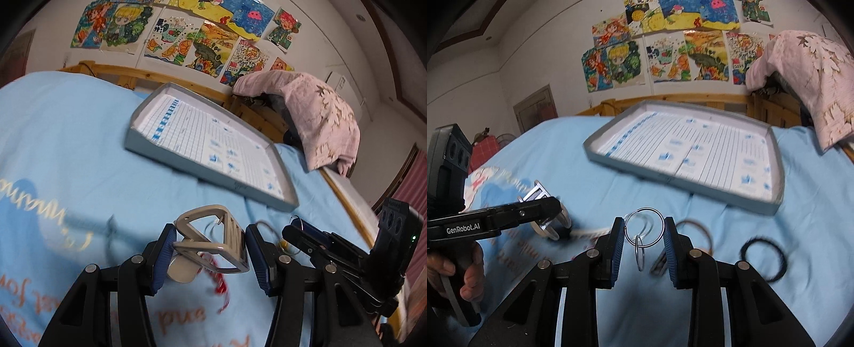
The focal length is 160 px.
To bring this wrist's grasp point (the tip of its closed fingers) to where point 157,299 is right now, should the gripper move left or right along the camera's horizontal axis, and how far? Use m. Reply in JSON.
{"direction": "left", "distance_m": 0.050}

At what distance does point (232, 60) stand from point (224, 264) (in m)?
1.160

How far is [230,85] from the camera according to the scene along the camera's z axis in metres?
0.996

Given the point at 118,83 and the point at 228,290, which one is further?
the point at 118,83

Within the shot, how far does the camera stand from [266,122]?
0.796 m

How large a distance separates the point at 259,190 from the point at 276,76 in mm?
691

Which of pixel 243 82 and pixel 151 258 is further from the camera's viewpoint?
pixel 243 82

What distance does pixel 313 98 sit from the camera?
479 millimetres

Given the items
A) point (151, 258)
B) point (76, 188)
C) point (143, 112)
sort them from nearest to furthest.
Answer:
point (151, 258)
point (76, 188)
point (143, 112)

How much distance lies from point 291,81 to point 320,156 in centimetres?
35.9

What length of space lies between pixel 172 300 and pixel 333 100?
0.758m

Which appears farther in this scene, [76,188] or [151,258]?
[76,188]

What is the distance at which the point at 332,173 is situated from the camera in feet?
1.798

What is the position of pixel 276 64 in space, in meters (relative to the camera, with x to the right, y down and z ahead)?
(0.490, -0.912, 0.918)

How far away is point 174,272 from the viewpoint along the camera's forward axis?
0.336 ft

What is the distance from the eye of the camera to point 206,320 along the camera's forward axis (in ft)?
0.392

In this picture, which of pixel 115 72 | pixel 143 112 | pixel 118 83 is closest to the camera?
pixel 143 112

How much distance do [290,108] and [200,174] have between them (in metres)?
0.542

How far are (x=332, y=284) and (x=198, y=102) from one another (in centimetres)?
43.3

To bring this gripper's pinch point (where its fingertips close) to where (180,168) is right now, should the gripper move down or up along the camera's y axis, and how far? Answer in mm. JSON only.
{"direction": "up", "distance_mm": 59}

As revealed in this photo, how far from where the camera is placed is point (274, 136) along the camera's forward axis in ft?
2.451

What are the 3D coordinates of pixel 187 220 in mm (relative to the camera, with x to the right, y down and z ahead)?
(-15, 22, 100)

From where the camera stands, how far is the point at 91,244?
0.393 feet

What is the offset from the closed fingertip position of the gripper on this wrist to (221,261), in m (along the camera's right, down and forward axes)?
(0.012, 0.055, 0.050)

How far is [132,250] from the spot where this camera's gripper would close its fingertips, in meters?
0.083

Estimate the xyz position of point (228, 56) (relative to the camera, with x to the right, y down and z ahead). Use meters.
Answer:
(0.119, -0.854, 0.832)

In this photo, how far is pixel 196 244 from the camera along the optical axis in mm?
89
